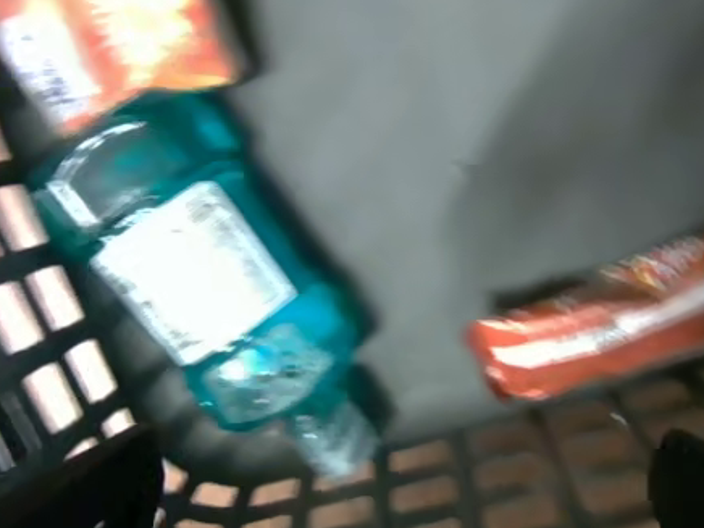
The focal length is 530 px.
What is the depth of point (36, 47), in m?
0.19
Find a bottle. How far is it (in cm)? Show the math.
Position in the image: (152, 209)
Endpoints: (101, 122), (342, 474)
Apparent span = sqrt((342 - 101)**2 + (474 - 122)**2) = 427 px
Actual span ~ 17.3 cm
Depth = focal length * actual span / apparent span = 530 * 17.3 / 427 = 21.5 cm
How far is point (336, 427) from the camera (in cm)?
22.9
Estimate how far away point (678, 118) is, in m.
0.22
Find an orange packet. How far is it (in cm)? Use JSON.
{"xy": [99, 42], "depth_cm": 18.7}
